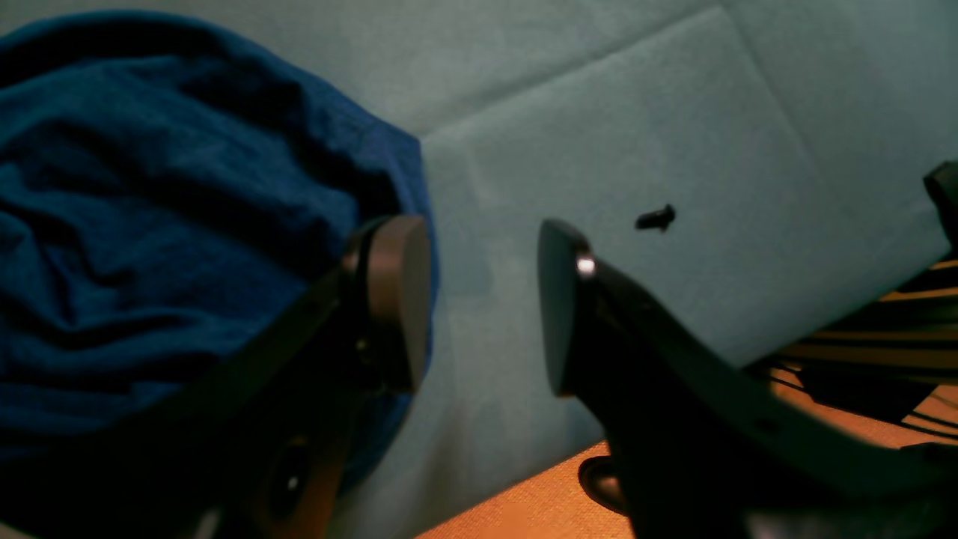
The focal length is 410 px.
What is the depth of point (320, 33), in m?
0.202
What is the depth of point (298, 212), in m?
0.174
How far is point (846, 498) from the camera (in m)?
0.041
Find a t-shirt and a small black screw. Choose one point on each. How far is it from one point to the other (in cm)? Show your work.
T-shirt: pixel (150, 225), depth ≈ 18.2 cm
Small black screw: pixel (656, 218), depth ≈ 19.8 cm
Gap in the image plane ≈ 23.2 cm
Depth gap = 19.8 − 18.2 = 1.6 cm
Total distance = √(gap in the image plane² + depth gap²) = √(23.2² + 1.6²) = 23.3 cm
